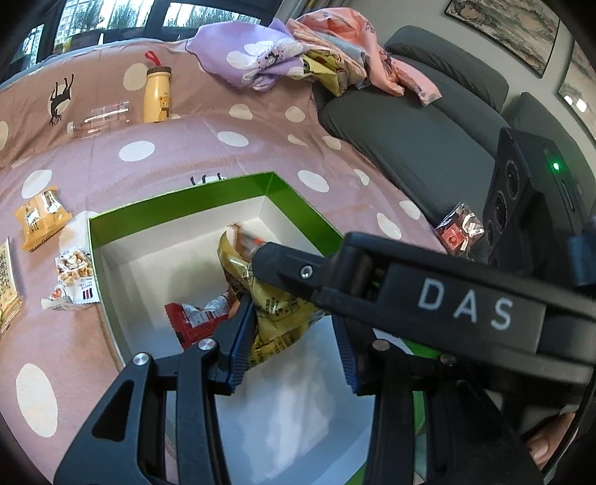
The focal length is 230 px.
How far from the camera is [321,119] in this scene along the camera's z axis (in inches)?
27.77

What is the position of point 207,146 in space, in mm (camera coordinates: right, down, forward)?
(-168, -179, 370)

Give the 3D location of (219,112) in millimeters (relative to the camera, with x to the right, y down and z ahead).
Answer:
(-208, -344, 503)

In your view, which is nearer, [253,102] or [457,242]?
[457,242]

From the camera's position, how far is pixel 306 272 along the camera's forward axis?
84mm

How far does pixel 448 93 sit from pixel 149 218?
3.046 ft

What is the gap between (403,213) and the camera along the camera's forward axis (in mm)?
530

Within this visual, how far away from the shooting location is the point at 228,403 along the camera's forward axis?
5.60 inches

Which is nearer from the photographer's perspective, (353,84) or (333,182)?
(333,182)

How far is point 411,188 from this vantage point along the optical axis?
1.967 ft

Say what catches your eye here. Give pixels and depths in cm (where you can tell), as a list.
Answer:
- dotted bedspread (167, 149): 32.4 cm
- green box (178, 208): 19.2 cm
- pale packet (7, 283)
- nut packet (76, 269)
- dark red packet (460, 231): 47.9 cm
- orange-yellow packet (40, 220)

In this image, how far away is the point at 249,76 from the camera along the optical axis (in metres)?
0.423

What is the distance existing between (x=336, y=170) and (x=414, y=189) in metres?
0.261

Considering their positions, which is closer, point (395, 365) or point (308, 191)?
point (395, 365)

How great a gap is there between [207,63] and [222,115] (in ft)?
0.502

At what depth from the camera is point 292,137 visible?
55.5 cm

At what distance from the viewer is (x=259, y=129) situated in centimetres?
51.2

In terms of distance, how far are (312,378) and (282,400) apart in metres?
0.036
